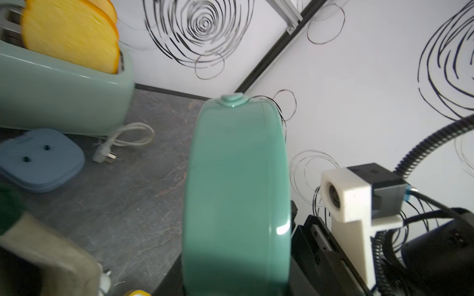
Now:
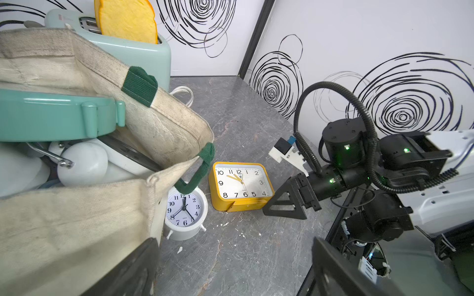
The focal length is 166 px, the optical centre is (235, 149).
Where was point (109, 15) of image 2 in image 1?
[40, 22]
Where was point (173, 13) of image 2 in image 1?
[163, 24]
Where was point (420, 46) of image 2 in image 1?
hidden
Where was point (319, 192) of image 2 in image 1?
out of view
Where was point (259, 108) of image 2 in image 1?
hidden
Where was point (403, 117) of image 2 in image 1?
hidden
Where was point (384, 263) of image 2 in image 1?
out of view
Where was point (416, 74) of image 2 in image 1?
hidden
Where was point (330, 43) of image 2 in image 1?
[322, 120]
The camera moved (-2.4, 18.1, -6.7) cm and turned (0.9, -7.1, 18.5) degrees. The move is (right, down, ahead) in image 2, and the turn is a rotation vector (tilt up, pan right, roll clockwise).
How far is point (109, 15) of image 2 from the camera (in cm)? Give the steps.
Match in image 1: (40, 22)
Lens distortion: small, but non-square pixels can throw off triangulation
Estimated depth: about 33.0 cm
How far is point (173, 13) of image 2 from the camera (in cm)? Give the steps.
Match in image 1: (163, 24)
Lens distortion: small, but non-square pixels can throw off triangulation
Estimated depth: about 55.0 cm
